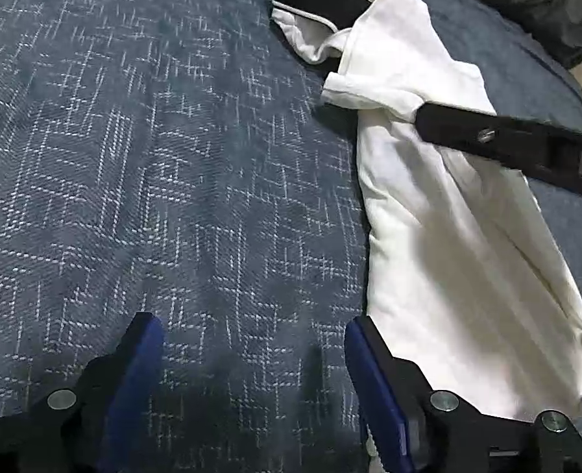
Determine whether pixel 294,353 is positioned at a distance of less than 200 mm from the camera. Write 1 for yes and 0 for no.
1

Quick one: depth of pixel 476,50?
552 mm.

What depth would a depth sensor at the camera report for pixel 383,157?
210 mm.

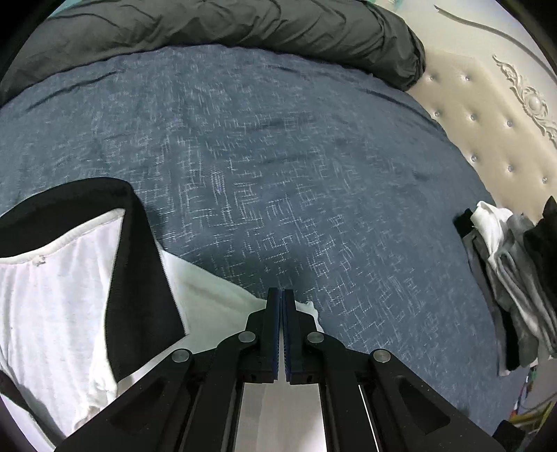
Determine whether the blue bedspread @ 278,157 is positioned at a distance of less than 500 mm from the camera. Write 1 for yes and 0 for no.
1

Quick one: depth of pixel 247,66?
332 mm.

What depth would a depth sensor at the camera report for pixel 227,278?
164 mm.

